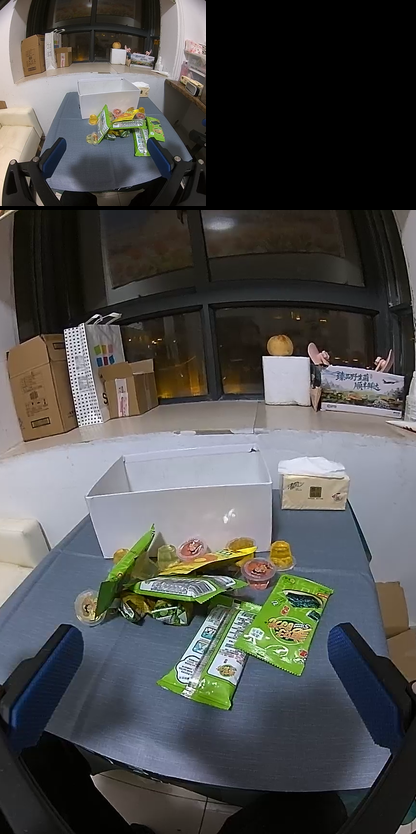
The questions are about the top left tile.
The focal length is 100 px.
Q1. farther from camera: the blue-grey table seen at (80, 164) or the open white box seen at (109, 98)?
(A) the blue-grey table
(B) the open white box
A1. B

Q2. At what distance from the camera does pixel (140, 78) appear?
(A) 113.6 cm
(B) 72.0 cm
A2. B

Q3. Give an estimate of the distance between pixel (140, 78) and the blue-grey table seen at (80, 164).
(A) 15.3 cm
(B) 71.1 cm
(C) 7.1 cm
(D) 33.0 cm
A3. B

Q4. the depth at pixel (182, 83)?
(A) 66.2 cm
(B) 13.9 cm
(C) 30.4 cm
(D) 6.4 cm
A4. A

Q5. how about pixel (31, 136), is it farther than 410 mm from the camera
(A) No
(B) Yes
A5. B

